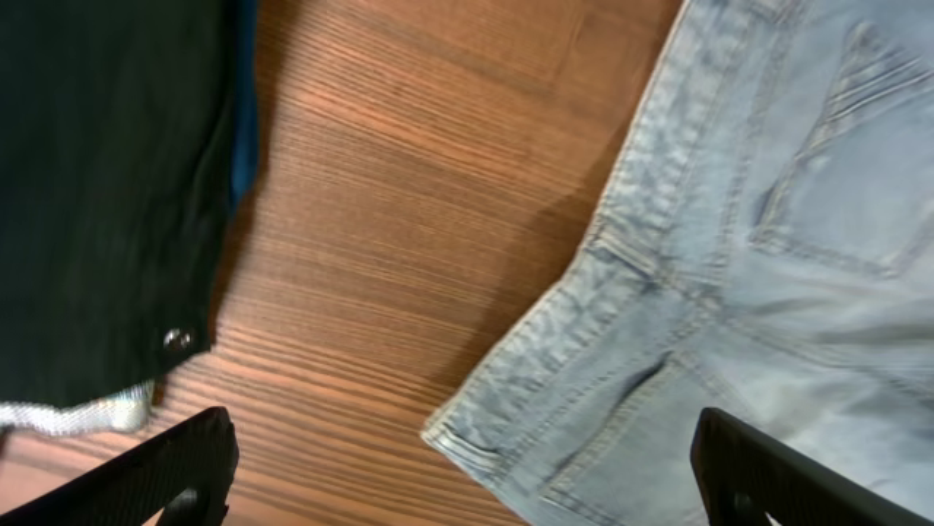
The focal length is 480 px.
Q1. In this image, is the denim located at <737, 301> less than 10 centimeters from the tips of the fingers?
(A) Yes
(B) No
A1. B

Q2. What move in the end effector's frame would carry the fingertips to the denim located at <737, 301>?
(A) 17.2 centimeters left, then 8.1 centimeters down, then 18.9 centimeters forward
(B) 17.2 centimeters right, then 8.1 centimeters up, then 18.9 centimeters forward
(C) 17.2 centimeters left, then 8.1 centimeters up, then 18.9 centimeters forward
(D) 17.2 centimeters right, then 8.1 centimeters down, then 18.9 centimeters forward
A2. D

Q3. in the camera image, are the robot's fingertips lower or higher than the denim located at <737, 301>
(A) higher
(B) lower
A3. B

